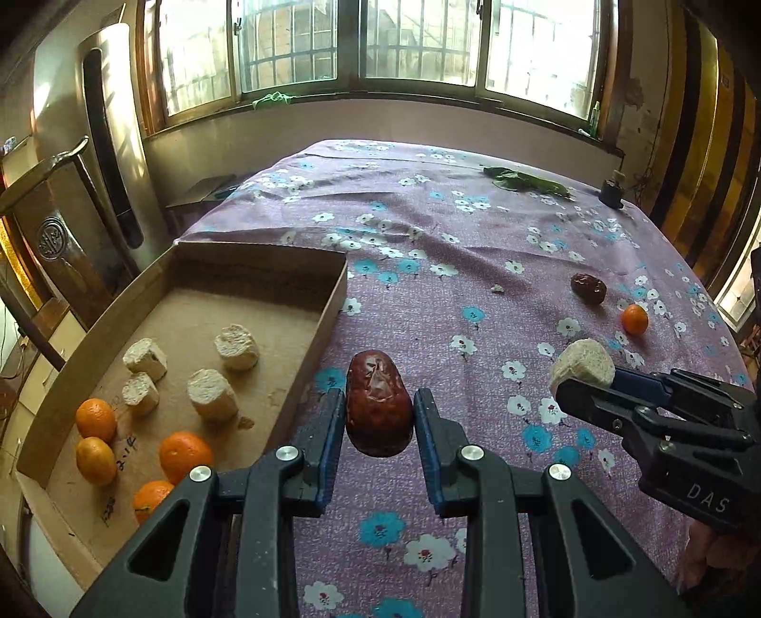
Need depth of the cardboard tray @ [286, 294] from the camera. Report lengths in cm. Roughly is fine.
It's roughly 25 centimetres from the lens.

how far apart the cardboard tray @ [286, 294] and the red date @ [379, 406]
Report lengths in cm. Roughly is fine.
Somewhere around 17 centimetres.

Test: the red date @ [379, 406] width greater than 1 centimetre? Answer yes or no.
yes

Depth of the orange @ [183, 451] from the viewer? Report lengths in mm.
Roughly 119 millimetres.

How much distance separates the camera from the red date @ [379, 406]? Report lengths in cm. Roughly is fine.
Somewhere near 11 centimetres.

